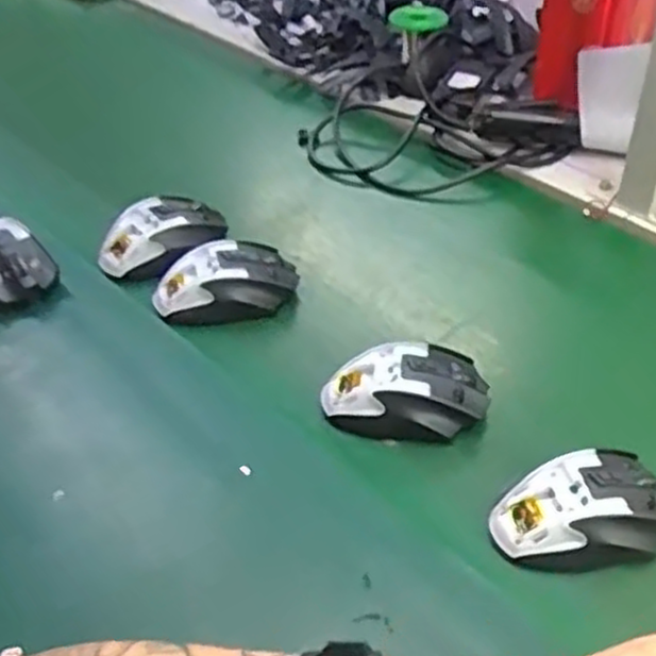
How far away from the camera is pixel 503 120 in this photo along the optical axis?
85.0cm

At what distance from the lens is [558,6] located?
0.863 metres

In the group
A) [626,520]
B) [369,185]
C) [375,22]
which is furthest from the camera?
[375,22]

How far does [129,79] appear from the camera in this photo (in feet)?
5.389

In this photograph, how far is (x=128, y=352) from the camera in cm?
65.0

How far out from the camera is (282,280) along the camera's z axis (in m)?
0.689

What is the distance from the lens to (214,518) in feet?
1.784

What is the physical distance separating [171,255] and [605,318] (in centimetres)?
42.2

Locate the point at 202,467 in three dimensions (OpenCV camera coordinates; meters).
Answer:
(-0.086, 0.097, 0.559)

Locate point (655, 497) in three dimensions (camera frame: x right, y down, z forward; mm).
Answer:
(204, 105, 483)

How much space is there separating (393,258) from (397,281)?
3.6cm

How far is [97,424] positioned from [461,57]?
657 millimetres

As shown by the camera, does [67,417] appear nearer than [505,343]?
Yes

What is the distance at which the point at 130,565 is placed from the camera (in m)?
0.525

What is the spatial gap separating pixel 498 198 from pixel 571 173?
9.1 cm

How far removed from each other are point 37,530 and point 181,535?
0.291 feet

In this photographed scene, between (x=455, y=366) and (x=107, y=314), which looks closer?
(x=455, y=366)

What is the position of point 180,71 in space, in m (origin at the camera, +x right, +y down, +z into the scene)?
(-0.250, -0.435, 1.472)

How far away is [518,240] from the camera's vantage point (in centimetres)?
77.3

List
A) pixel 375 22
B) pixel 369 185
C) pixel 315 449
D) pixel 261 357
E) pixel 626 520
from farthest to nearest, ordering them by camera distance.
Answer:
pixel 375 22 > pixel 369 185 > pixel 261 357 > pixel 315 449 > pixel 626 520

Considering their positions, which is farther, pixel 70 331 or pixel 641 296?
pixel 641 296

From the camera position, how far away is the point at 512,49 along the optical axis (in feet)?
3.246

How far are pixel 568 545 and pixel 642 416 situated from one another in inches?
16.23
